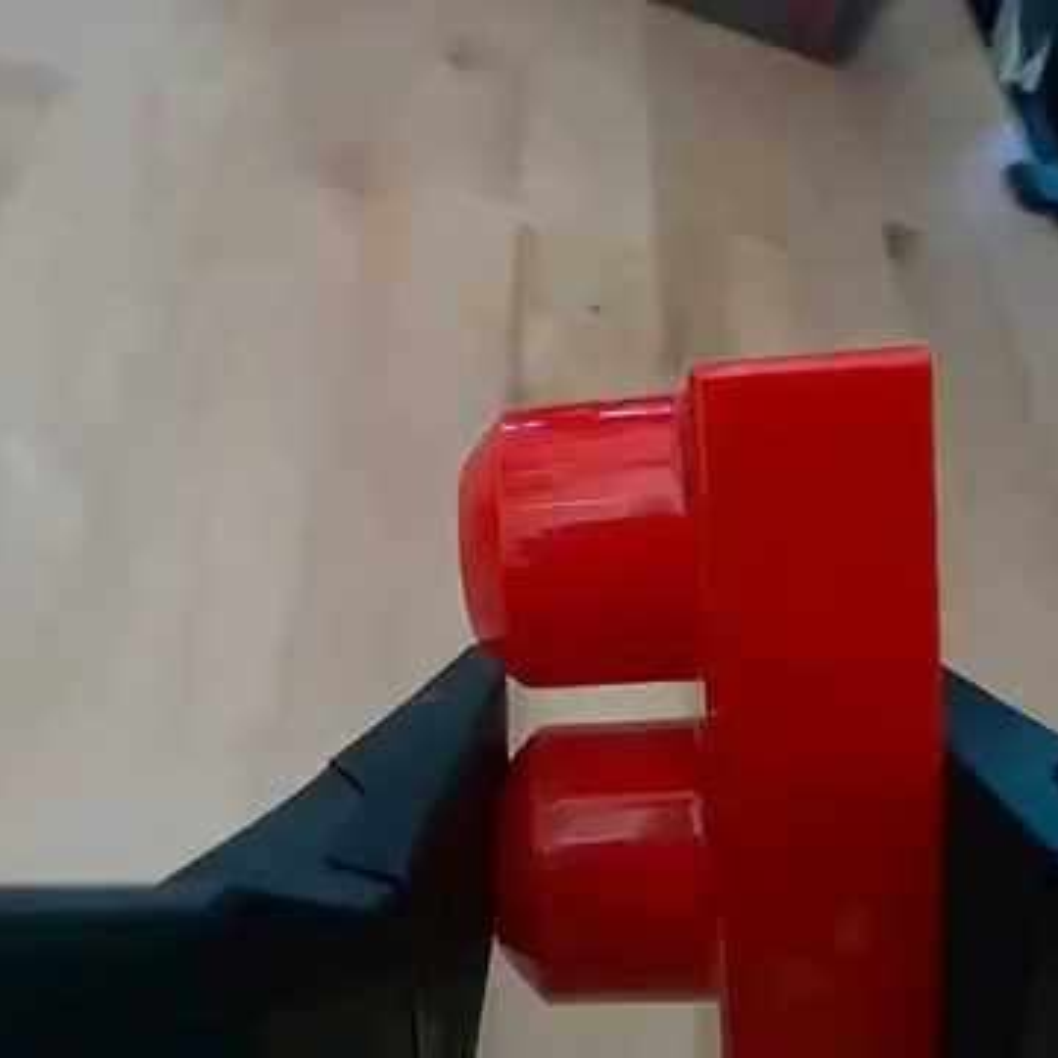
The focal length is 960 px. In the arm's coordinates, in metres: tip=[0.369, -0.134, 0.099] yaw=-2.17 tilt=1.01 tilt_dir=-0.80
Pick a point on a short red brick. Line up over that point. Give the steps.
Short red brick: at (745, 706)
Where the gripper would land: (648, 705)
Gap right in the image: about -0.007 m (measured in the arm's xy plane; from this camera angle, the point appears right of the landing spot)
Gap up in the image: about -0.017 m
Image right, in the arm's axes = (cos(yaw), sin(yaw)) = (cos(-2.17), sin(-2.17)) = (-0.564, -0.826)
Image up, in the arm's axes = (-sin(yaw), cos(yaw)) = (0.826, -0.564)
Move = gap right * image right + gap up * image up = -0.007 * (-0.564, -0.826) + (-0.017) * (0.826, -0.564) = (-0.010, 0.015) m
Target = tip + move = (0.369, -0.134) + (-0.010, 0.015) = (0.359, -0.119) m
Distance to move = sqrt((-0.010)^2 + 0.015^2) = 0.018 m
Lined up before the move (within 0.02 m)? 0.018 < 0.02, so yes
